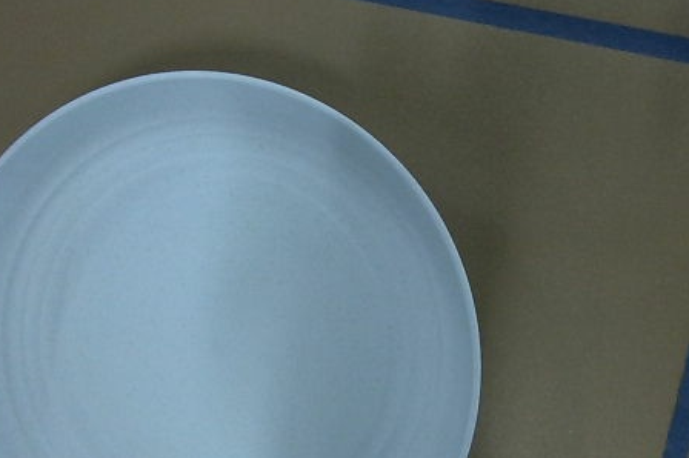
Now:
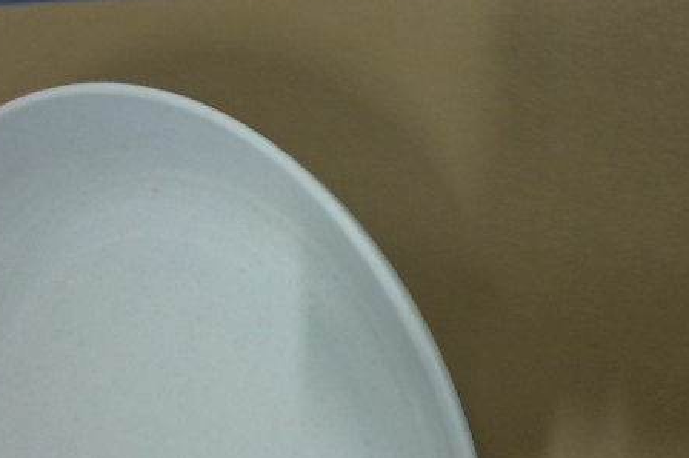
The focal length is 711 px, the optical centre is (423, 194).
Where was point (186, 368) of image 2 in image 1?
[152, 229]
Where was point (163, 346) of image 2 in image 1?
[137, 212]
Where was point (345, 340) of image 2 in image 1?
[266, 228]
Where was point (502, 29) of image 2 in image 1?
[404, 45]
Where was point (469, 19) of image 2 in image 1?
[384, 33]
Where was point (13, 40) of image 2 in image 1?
out of view
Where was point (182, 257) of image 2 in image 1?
[160, 154]
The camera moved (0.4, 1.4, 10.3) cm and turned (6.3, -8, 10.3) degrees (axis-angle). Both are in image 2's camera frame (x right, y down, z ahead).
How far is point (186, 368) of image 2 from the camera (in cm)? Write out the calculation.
Match in image 1: (152, 229)
Lens distortion: small
Without the rotation = (152, 229) rotated by (-6.3, 8, -10.3) degrees = (274, 343)
Parallax in x = 274 − 186 = 88 px
Pixels from centre = 274 − 423 = -149 px
Depth = (focal length × move right − pixels from centre × move ahead) ÷ parallax = (711 × 0.4 − (-149) × 10.3) ÷ 88 = (284.4 − (-1534.7)) ÷ 88 = 1819.1 ÷ 88 = 20.7 cm
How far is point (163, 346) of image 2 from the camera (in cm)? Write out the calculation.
Match in image 1: (137, 212)
Lens distortion: small
Without the rotation = (137, 212) rotated by (-6.3, 8, -10.3) degrees = (258, 329)
Parallax in x = 258 − 163 = 95 px
Pixels from centre = 258 − 423 = -165 px
Depth = (focal length × move right − pixels from centre × move ahead) ÷ parallax = (711 × 0.4 − (-165) × 10.3) ÷ 95 = (284.4 − (-1699.5)) ÷ 95 = 1983.9 ÷ 95 = 20.9 cm
